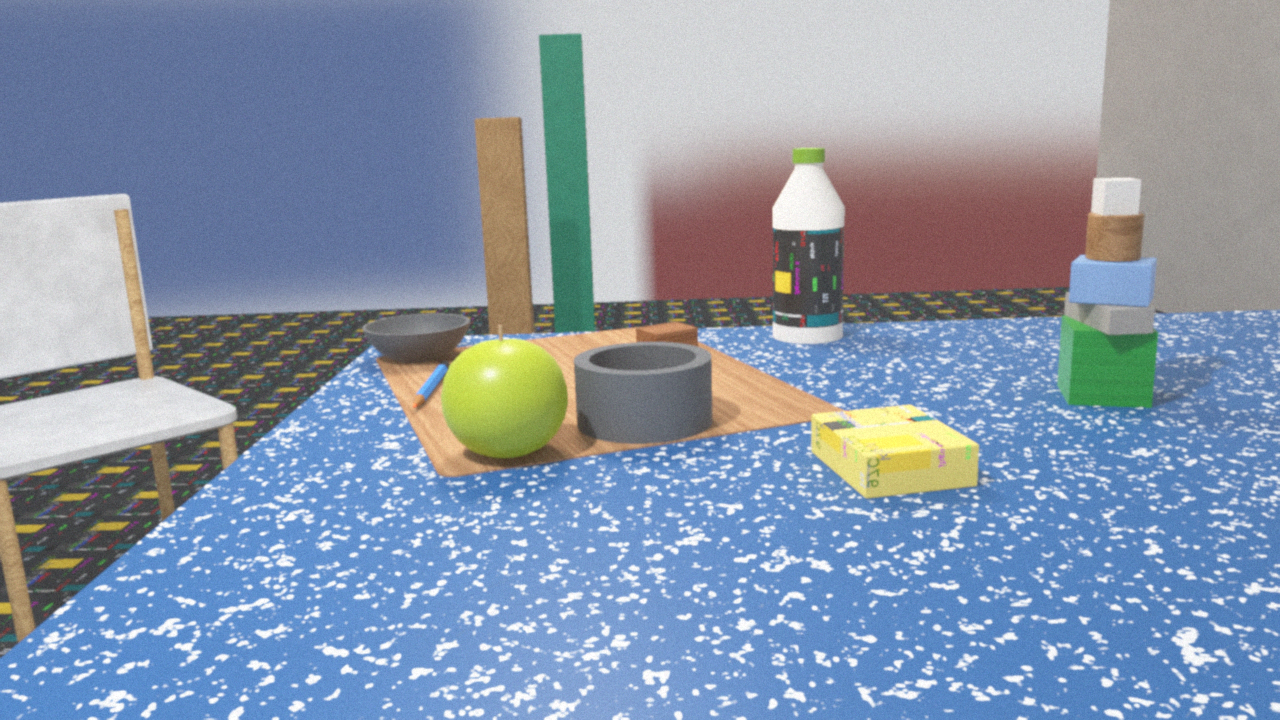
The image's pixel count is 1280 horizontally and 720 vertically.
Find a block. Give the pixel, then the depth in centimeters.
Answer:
[1113,282], 70.3 centimeters

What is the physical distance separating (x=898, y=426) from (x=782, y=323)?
356 millimetres

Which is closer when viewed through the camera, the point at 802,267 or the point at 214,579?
the point at 214,579

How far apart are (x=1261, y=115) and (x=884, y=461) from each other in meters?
4.16

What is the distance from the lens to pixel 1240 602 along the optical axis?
1.425 feet

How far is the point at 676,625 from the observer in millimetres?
431

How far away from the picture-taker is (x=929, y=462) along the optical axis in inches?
22.29

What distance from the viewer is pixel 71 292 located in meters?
2.01

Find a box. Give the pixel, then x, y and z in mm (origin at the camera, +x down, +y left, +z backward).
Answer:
(894, 451), at (52, -144, -562)

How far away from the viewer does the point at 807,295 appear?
0.93 meters

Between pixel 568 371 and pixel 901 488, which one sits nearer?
pixel 901 488

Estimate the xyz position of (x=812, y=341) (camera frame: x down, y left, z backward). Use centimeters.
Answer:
(-1.8, -16.3, -94.4)

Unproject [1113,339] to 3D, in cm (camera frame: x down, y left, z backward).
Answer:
(-1.5, -33.6, -70.7)

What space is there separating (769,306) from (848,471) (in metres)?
4.58

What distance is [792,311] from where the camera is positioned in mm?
943

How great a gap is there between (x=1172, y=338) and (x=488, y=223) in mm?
1935

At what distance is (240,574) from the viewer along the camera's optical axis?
0.50 meters

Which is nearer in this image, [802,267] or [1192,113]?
[802,267]

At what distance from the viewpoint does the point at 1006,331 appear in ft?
3.17
